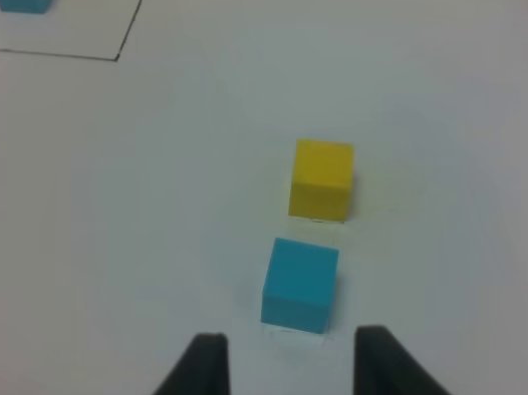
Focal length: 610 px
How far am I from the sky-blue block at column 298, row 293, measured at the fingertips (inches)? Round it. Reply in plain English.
Right now, the sky-blue block at column 298, row 293 is 10 inches from the gripper tips.
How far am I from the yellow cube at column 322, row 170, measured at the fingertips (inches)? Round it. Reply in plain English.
Right now, the yellow cube at column 322, row 170 is 12 inches from the gripper tips.
